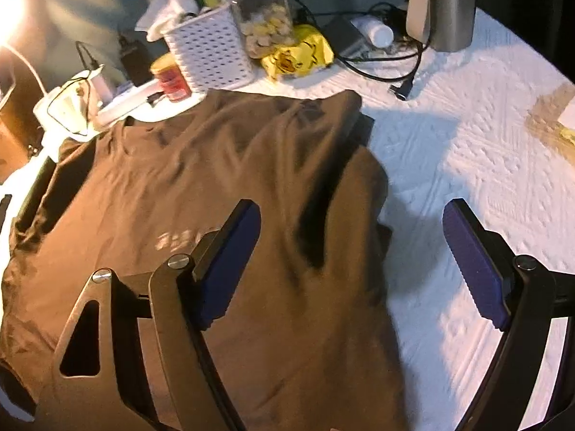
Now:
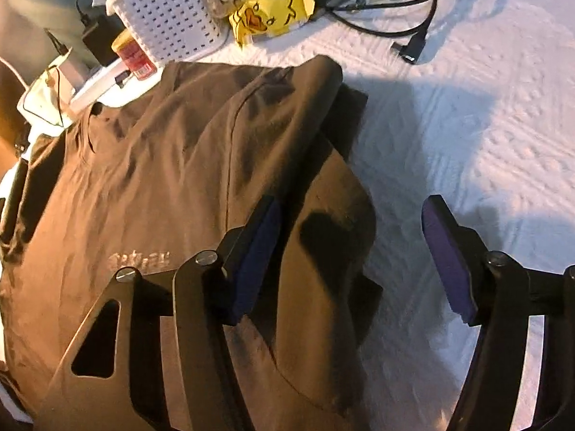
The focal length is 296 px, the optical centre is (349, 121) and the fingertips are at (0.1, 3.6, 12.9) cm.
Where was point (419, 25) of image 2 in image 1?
[408, 74]
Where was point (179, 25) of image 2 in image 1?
[220, 59]
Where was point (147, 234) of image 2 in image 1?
[202, 217]
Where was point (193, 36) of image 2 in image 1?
[230, 69]
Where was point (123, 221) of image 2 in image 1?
[173, 208]
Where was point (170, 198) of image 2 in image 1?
[225, 189]
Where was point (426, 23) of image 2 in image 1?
[413, 72]
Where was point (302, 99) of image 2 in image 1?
[336, 116]
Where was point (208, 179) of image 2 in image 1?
[263, 171]
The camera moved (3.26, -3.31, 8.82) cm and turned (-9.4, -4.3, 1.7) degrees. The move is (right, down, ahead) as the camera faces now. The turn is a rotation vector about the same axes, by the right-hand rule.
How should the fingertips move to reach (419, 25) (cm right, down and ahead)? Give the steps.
In image 1: (408, 74)
Lens distortion: too large to triangulate
Depth ≈ 22.4 cm
Right of the camera ≈ 5.6 cm
Down from the camera ≈ -7.7 cm
From the fingertips = (right, down, depth) − fingertips = (5.6, -7.7, 22.4) − (0.1, 3.6, 12.9) = (5.5, -11.3, 9.5) cm
Between the fingers? no
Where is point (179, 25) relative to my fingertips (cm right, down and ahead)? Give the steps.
In image 1: (220, 59)
Lens distortion: too large to triangulate
Depth ≈ 26.1 cm
Right of the camera ≈ -17.9 cm
Down from the camera ≈ -10.1 cm
From the fingertips = (right, down, depth) − fingertips = (-17.9, -10.1, 26.1) − (0.1, 3.6, 12.9) = (-18.0, -13.7, 13.2) cm
Between the fingers? no
